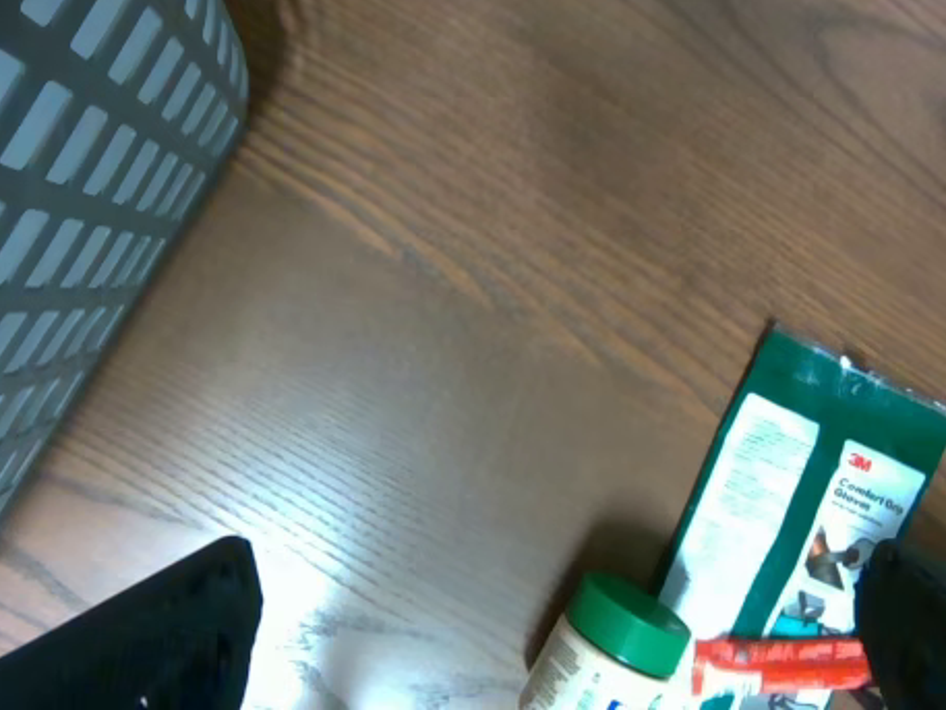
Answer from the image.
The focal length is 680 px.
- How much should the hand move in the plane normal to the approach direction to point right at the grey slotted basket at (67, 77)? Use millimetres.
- 136 millimetres left, 56 millimetres up
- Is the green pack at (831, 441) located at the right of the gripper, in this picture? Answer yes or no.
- yes
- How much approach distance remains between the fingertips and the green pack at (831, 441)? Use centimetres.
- approximately 27.1 centimetres
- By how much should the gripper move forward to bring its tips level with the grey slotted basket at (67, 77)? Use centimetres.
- approximately 12.9 centimetres
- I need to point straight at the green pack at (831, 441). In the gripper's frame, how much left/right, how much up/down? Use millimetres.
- 170 millimetres right, 165 millimetres down
